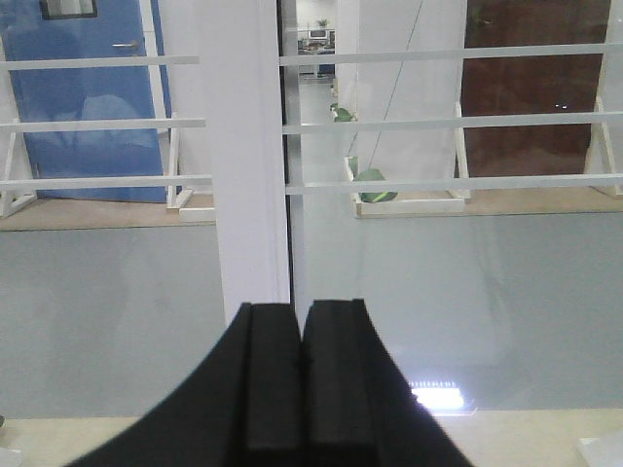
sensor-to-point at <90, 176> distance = 588 mm
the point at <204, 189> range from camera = 527 mm
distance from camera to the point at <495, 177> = 506 mm
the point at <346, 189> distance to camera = 526 mm
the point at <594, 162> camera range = 499 mm
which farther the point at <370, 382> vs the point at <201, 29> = the point at <201, 29>
